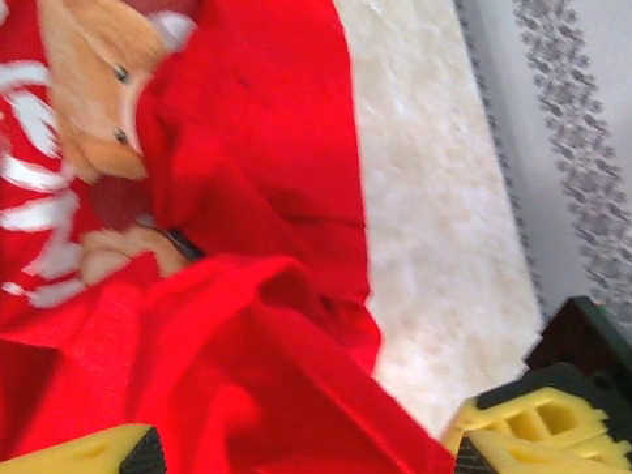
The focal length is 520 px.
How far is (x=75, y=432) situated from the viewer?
0.231 m

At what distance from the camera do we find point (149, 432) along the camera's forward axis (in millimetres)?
85

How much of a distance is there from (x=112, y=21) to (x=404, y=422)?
0.282m

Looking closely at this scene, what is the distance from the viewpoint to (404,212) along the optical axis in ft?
1.643

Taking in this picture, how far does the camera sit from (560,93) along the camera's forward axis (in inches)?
27.21

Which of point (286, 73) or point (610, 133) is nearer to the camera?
point (286, 73)

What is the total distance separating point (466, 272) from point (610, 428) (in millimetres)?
408

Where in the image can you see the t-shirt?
(263, 380)

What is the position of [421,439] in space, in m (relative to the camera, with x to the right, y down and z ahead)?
(0.033, 0.063, 0.156)

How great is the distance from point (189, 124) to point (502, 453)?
28.1 cm

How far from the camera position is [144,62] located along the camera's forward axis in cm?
32.3

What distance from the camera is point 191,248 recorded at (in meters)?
0.323

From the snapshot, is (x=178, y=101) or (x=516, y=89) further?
(x=516, y=89)

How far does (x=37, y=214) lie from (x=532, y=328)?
58.1 cm

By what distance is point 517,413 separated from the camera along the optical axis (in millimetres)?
165

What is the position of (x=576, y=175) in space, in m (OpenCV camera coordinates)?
(0.347, -0.081, 0.693)

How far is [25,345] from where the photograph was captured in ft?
0.798

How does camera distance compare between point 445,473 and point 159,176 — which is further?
point 159,176
